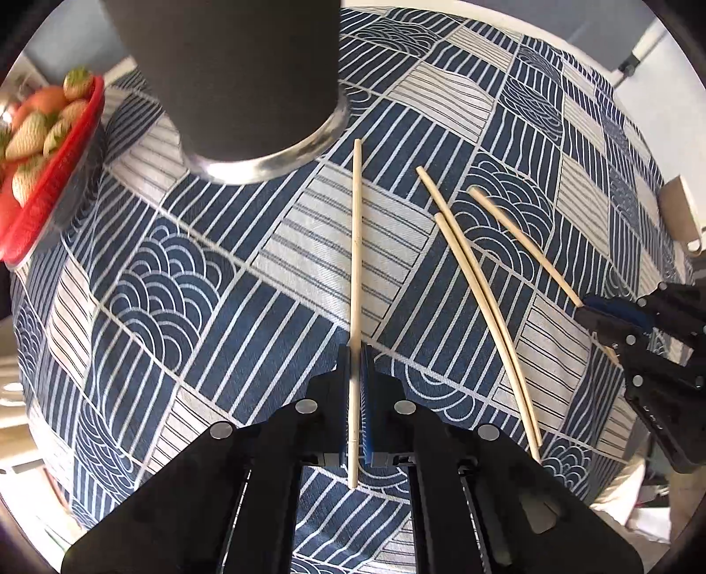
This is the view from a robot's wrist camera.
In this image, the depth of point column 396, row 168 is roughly 14.6 cm.
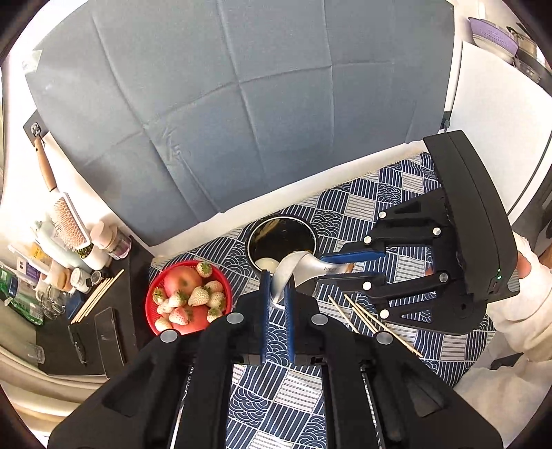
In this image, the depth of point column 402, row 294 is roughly 12.9 cm.
